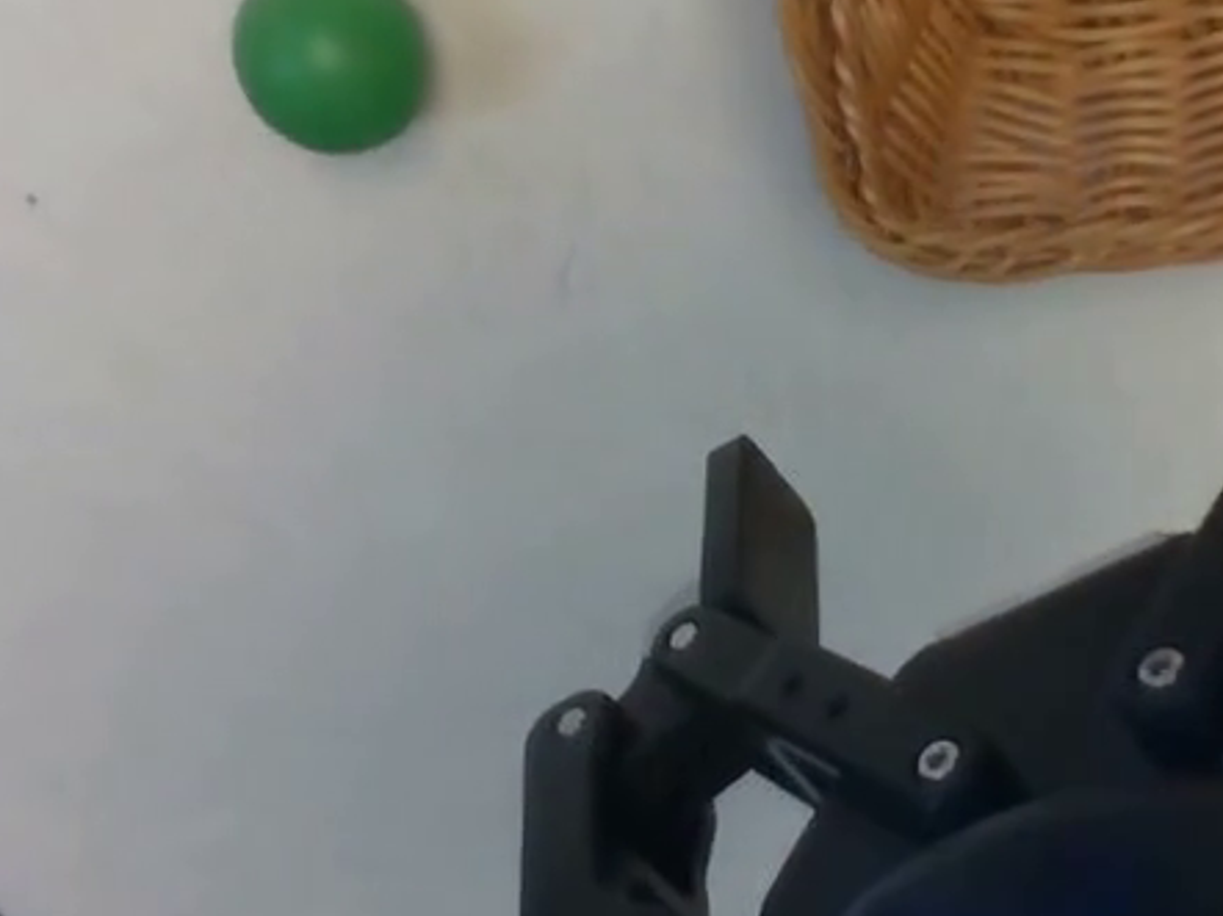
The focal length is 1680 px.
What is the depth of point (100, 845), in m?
0.60
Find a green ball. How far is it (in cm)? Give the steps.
Location: (333, 53)
Endpoints: (233, 53), (430, 53)
Apparent span = 430 - 233 = 197 px
Real span ≈ 4.3 cm
Depth = focal length · real span / apparent span = 1680 · 4.3 / 197 = 36.7 cm
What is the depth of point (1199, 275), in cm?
44.4
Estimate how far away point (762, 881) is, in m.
0.60
